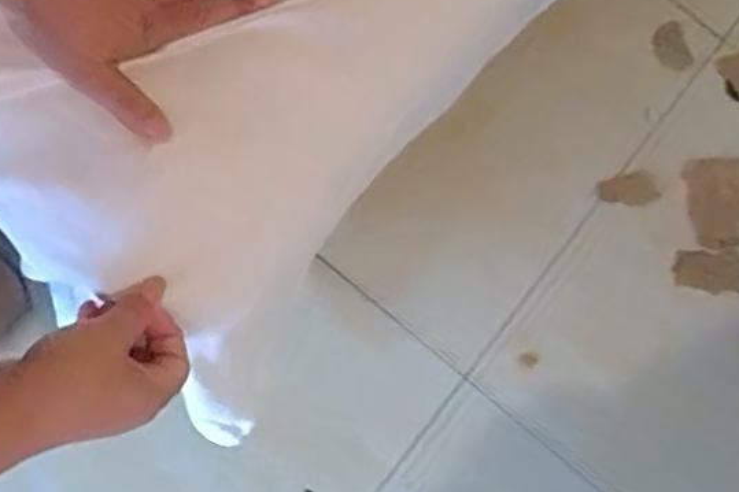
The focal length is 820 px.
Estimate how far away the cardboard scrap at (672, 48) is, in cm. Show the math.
Edges: (663, 23), (681, 71)
Physical size ≈ 6.4 cm
Size in the image = √((681 - 663)² + (71 - 23)²) = 51 px
Distance = focal length × physical size / size in the image = 820 × 6.4 / 51 = 102.9 cm
